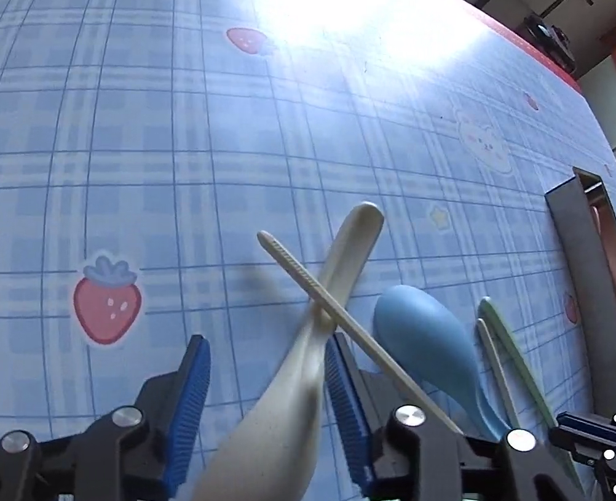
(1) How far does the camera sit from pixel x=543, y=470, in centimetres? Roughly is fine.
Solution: 6 centimetres
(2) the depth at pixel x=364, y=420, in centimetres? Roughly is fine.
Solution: 8 centimetres
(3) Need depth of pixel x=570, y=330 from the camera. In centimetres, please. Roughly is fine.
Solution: 25 centimetres
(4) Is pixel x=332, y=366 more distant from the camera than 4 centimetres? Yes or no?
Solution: yes
